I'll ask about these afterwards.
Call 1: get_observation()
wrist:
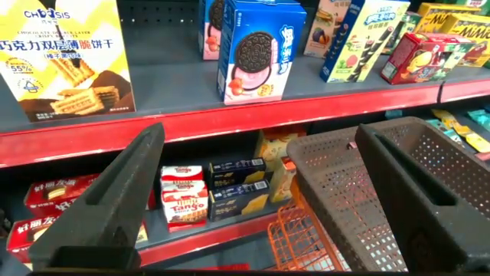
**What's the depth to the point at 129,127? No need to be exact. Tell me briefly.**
The point at 129,127 appears at a camera distance of 34 centimeters.

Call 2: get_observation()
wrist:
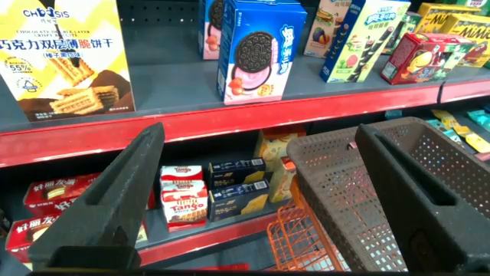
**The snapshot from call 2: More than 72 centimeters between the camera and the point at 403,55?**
No

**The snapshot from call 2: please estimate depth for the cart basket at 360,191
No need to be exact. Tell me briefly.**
From where the picture was taken, the cart basket at 360,191 is about 54 centimeters away.

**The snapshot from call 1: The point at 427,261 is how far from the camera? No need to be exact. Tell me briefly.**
The point at 427,261 appears at a camera distance of 8 centimeters.

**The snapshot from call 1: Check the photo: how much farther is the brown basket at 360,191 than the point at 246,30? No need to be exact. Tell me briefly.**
The range offset of the brown basket at 360,191 beyond the point at 246,30 is 23 centimeters.

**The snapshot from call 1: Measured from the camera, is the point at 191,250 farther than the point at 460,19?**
Yes

